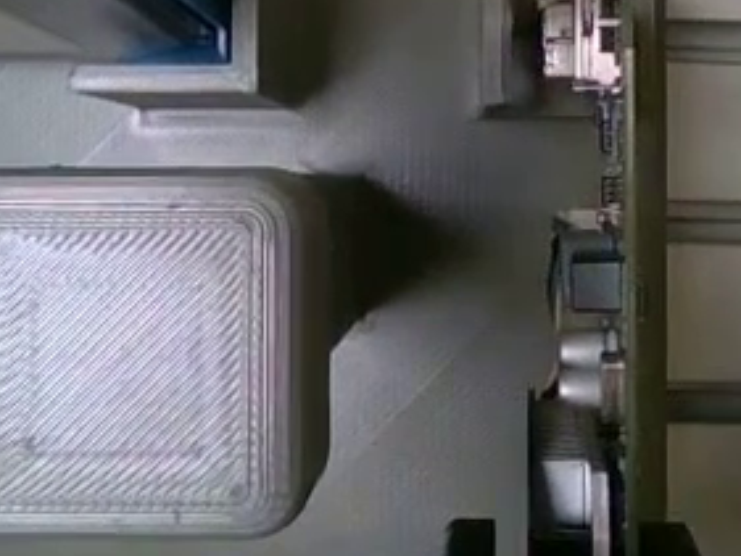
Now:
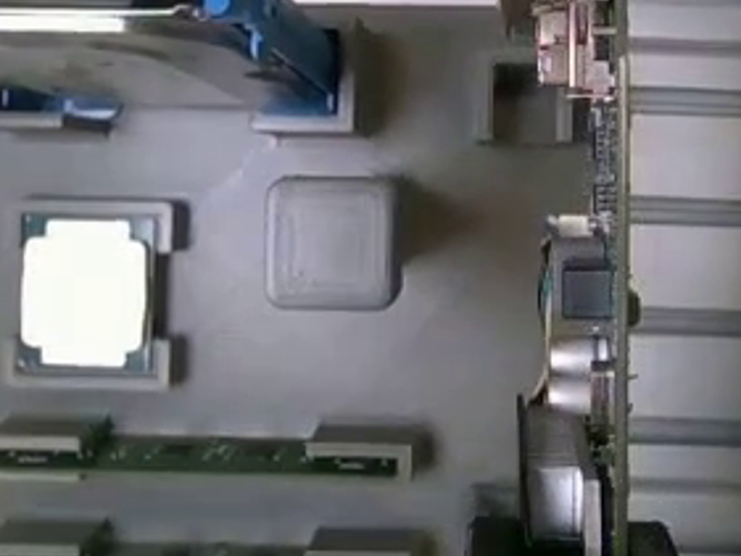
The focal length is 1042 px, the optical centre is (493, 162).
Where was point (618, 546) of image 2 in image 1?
on the gripper
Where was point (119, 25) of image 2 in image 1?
out of view
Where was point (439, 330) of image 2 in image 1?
[418, 429]
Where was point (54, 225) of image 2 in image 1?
out of view
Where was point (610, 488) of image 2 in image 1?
on the gripper
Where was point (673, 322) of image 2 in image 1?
out of view
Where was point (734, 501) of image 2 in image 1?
out of view
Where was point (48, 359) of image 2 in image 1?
out of view
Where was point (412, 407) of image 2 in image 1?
out of view
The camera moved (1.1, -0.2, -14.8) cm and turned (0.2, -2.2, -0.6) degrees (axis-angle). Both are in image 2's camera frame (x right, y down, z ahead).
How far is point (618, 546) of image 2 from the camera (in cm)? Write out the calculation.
Match in image 1: it moves with the camera, so can't triangulate
Estimated depth ~ 12.8 cm
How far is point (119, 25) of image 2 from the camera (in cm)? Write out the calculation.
Match in image 1: out of view, so can't triangulate
Estimated depth ~ 22.2 cm
